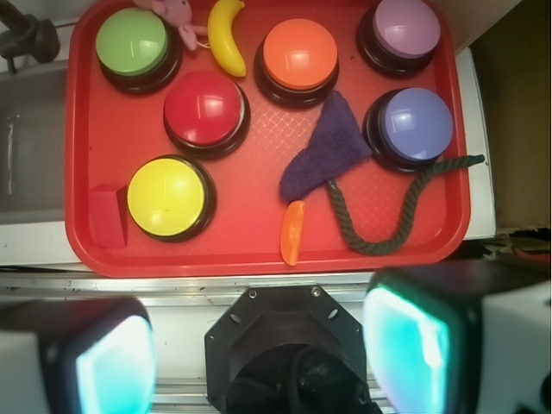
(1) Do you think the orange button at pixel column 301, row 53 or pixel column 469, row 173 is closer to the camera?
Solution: The orange button at pixel column 301, row 53
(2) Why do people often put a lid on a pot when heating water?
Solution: A lid traps heat, so the water boils sooner.
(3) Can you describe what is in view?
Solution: A tray holds six push buttons in different colours, along with a banana, a piece of purple cloth, a dark rope and a few other small items. Part of a sink is visible on the left, and dark gripper parts with glowing blue-green areas are at the bottom.
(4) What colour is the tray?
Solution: Red
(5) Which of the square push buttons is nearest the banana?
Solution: None of the push buttons are square; they are all round.
